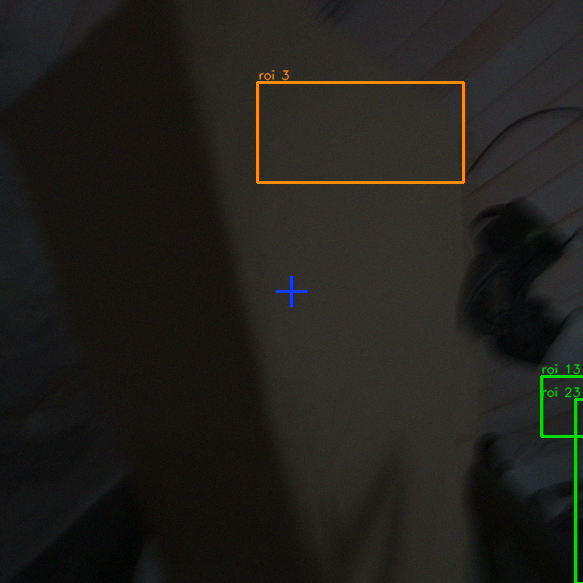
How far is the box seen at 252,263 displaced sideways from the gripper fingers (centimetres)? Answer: 0.7 cm to the left
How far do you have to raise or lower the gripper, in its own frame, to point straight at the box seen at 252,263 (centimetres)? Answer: 7.0 cm up
